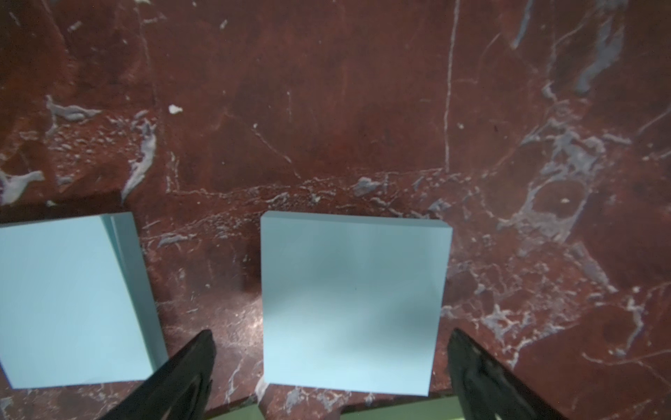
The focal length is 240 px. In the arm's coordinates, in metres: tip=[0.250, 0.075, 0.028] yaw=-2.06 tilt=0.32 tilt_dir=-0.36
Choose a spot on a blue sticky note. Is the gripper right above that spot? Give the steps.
Blue sticky note: pixel (354, 298)
Spot straight below the gripper: (332, 327)
Error right in the picture ~ 0.009 m
Error up in the picture ~ 0.014 m
Picture right, in the arm's axes = (cos(yaw), sin(yaw)) = (cos(-2.06), sin(-2.06)) = (-0.470, -0.883)
Picture up, in the arm's axes = (-sin(yaw), cos(yaw)) = (0.883, -0.470)
Move = error right * picture right + error up * picture up = 0.009 * (-0.470, -0.883) + 0.014 * (0.883, -0.470) = (0.008, -0.015) m
Goal = tip + move = (0.250, 0.075) + (0.008, -0.015) = (0.258, 0.060) m
Distance to move = sqrt(0.008**2 + (-0.015)**2) = 0.017 m
Lined up (within 0.02 m)? 0.017 < 0.02, so yes
